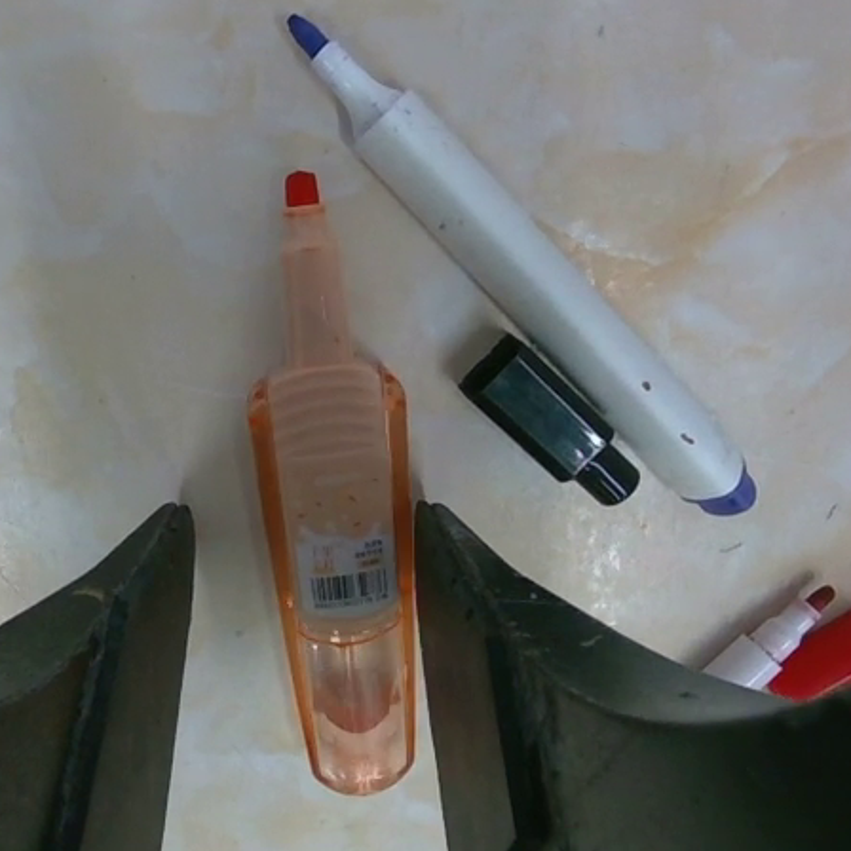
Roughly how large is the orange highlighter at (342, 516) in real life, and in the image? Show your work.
Actual size ≈ 11.5 cm
Endpoints: (290, 174), (384, 786)
Apparent size = √((384 - 290)² + (786 - 174)²) = 619 px
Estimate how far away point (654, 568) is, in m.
0.157
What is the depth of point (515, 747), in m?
0.075
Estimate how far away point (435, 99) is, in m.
0.133
